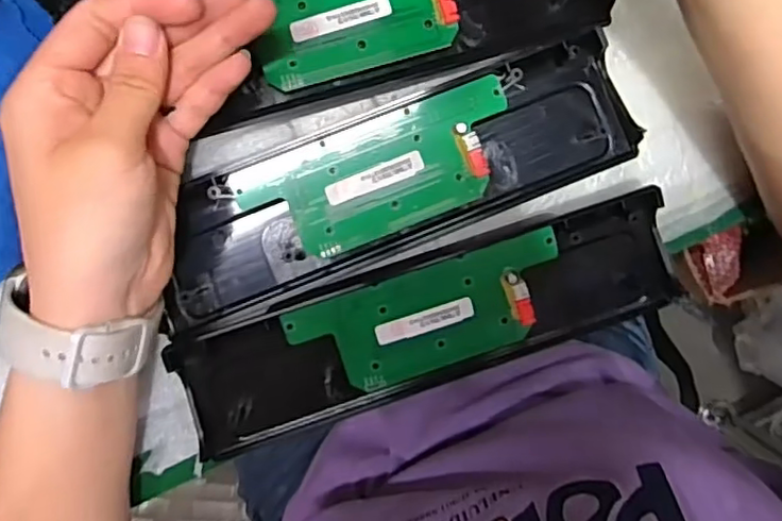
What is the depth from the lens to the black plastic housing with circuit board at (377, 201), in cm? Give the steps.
Edge pixels: (174, 261), (614, 86)
Actual span parallel to the image plane: about 23.2 cm
Apparent span = sqrt((614 - 174)^2 + (261 - 86)^2) = 474 px
Focal length: about 640 px
Distance from the camera = focal length * actual span / apparent span = 640 * 23.2 / 474 = 31.3 cm
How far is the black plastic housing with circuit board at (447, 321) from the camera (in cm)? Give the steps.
Edge pixels: (190, 401), (658, 242)
Actual span parallel to the image plane: about 24.2 cm
Apparent span = sqrt((658 - 190)^2 + (401 - 242)^2) = 494 px
Distance from the camera = focal length * actual span / apparent span = 640 * 24.2 / 494 = 31.4 cm
